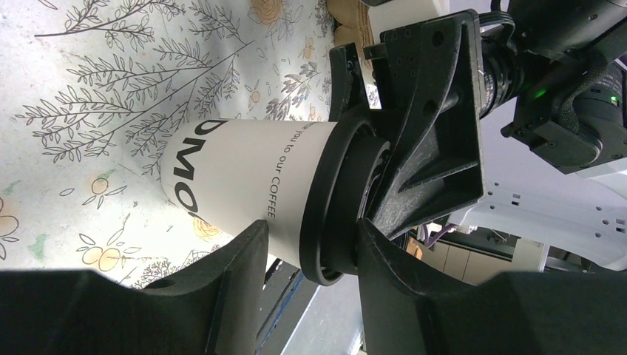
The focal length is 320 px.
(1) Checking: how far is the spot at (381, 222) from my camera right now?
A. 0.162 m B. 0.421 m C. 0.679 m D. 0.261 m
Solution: A
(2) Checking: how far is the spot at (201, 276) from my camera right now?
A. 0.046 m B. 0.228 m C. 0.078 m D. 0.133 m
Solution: C
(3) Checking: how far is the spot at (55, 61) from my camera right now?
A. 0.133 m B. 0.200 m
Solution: A
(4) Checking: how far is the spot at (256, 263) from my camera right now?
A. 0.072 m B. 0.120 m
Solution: B
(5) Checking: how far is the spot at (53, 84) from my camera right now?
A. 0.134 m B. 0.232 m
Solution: A
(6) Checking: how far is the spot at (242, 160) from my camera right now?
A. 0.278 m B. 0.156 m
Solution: B
